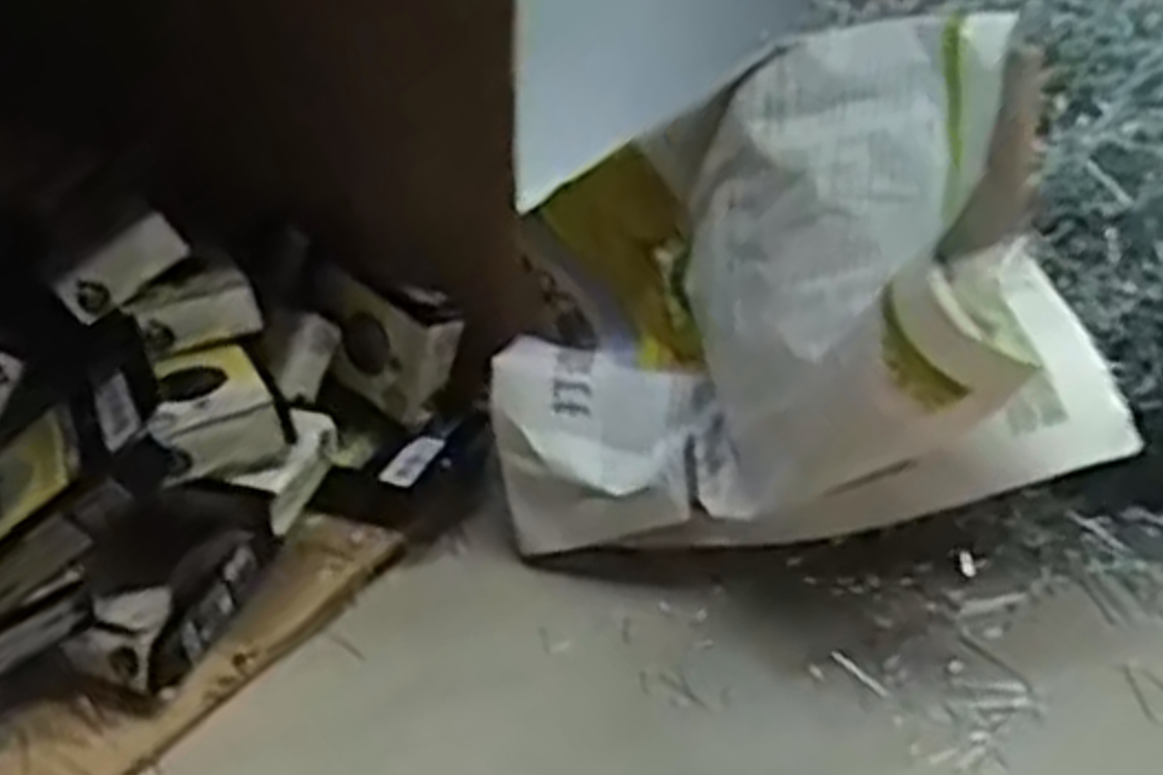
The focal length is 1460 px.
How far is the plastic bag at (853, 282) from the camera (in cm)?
54.6
